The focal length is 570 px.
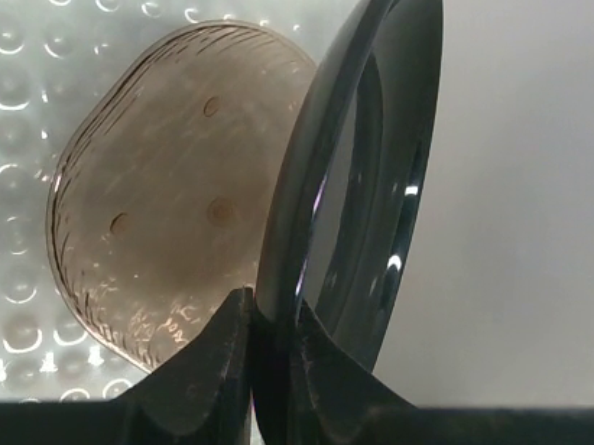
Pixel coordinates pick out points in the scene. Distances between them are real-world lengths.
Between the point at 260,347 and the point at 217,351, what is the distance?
1.3 centimetres

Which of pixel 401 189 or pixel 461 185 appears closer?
pixel 401 189

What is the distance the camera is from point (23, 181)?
0.202m

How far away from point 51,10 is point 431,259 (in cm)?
18.5

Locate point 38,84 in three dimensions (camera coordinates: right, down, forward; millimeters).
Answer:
(-93, -50, 201)

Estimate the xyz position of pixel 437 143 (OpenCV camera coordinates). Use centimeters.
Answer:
(6.1, -3.4, 25.2)

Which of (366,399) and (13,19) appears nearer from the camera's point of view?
(366,399)

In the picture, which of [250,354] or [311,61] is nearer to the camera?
[250,354]

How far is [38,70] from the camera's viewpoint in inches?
7.90

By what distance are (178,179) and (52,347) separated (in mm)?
83

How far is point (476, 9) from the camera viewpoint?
23.2 centimetres

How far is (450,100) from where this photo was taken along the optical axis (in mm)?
245

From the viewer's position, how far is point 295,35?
0.264m

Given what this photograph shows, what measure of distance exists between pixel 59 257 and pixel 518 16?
19.4 centimetres

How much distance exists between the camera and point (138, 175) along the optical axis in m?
0.224

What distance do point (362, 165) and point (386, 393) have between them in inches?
4.63

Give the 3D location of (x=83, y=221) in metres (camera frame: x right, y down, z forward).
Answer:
(-0.080, 0.000, 0.210)

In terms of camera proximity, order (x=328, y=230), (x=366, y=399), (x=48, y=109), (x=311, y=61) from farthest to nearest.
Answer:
(x=311, y=61) > (x=48, y=109) > (x=328, y=230) > (x=366, y=399)

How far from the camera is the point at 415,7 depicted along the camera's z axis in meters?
0.159

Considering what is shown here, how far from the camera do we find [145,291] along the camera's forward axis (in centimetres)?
23.3

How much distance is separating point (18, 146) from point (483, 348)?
7.90 inches

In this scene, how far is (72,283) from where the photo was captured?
0.208 m

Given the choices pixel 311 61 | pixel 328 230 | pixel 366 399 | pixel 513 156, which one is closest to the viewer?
pixel 366 399
